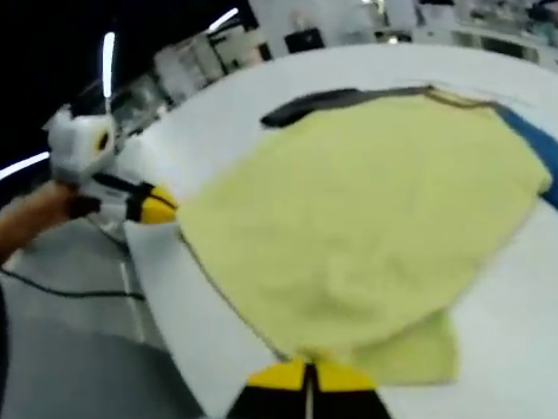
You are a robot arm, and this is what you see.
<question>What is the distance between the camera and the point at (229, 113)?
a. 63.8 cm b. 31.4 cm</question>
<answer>a</answer>
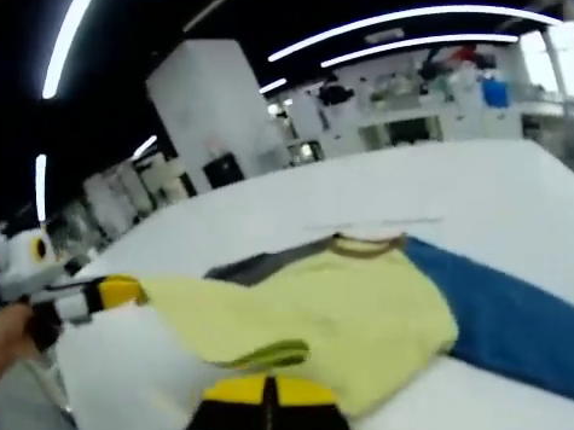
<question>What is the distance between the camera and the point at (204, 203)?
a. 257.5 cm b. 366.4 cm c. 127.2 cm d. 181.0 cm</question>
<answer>c</answer>
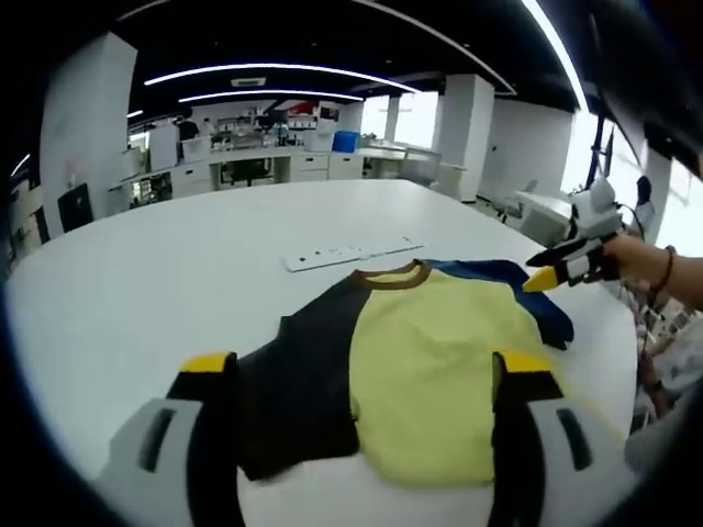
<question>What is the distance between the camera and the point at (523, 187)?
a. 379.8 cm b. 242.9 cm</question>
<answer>a</answer>
